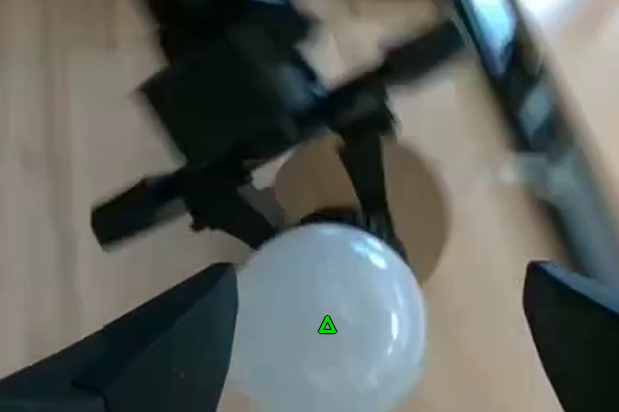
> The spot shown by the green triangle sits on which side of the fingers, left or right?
Left
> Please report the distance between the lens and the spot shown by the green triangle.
15.4 cm
